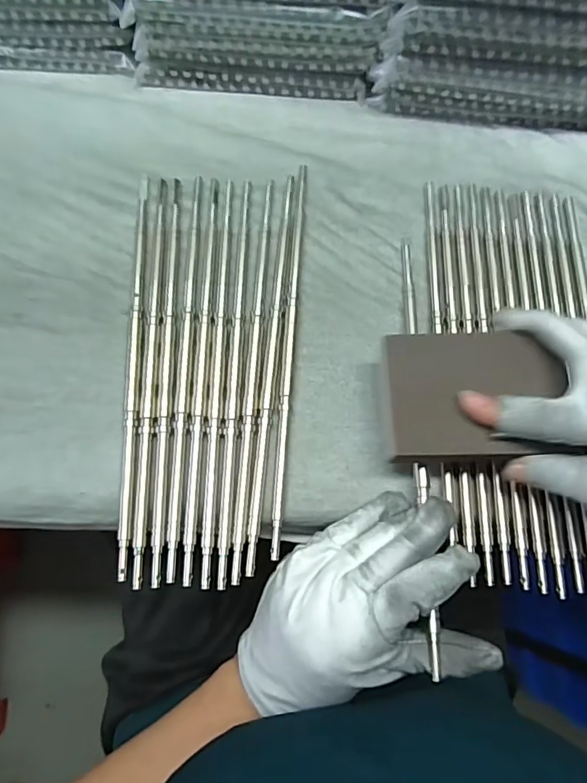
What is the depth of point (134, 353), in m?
0.298
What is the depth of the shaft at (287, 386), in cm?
30.8
